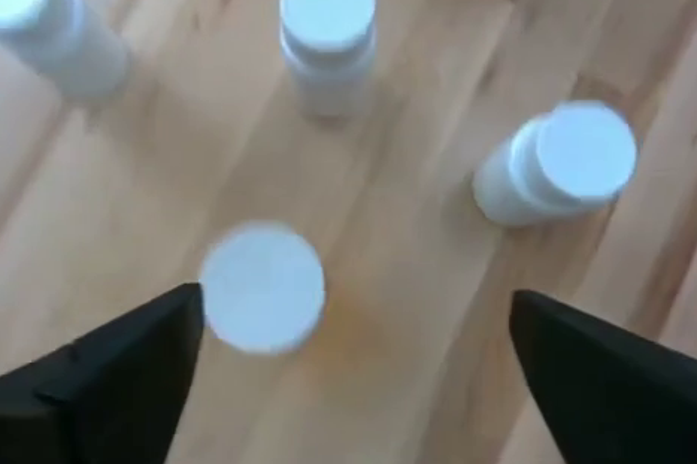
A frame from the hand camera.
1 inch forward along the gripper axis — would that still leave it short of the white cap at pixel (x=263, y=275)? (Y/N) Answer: Y
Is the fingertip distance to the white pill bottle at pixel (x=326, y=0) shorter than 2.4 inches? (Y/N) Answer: N
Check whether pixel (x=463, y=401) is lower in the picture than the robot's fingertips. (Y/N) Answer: Y
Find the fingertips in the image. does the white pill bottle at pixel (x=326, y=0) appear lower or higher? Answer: higher
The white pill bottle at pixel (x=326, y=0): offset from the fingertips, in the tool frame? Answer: left: 0.3 inches, up: 2.9 inches and forward: 3.9 inches
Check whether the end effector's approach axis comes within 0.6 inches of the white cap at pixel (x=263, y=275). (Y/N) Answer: N
